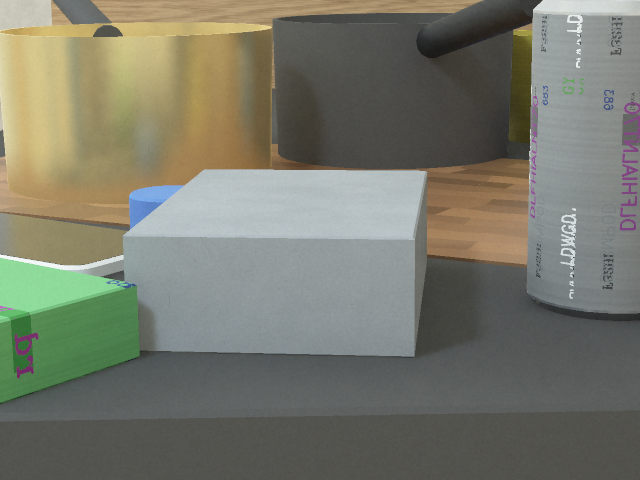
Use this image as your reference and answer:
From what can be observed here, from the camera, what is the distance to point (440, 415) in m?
0.420

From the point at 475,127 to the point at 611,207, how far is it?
15.52 inches

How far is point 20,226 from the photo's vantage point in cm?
67.1

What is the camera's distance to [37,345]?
17.17 inches

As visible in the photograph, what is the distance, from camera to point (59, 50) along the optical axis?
753 millimetres

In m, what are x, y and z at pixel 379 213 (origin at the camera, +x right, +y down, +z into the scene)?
(0.023, -0.010, 0.506)

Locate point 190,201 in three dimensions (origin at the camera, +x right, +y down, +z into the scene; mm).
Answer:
(-52, -15, 535)

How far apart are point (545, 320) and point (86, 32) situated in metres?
0.482

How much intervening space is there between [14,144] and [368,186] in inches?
12.10

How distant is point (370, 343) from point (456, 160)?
434 millimetres

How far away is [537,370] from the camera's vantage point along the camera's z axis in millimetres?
457

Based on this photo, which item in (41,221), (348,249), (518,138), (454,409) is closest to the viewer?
(454,409)

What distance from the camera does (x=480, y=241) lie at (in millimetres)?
656

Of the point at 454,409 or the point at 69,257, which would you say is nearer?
the point at 454,409

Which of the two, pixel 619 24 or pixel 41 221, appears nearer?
pixel 619 24

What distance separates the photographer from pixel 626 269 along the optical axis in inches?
20.03

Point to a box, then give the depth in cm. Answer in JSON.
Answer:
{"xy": [283, 264], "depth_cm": 46.9}

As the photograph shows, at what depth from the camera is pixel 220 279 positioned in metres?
0.473
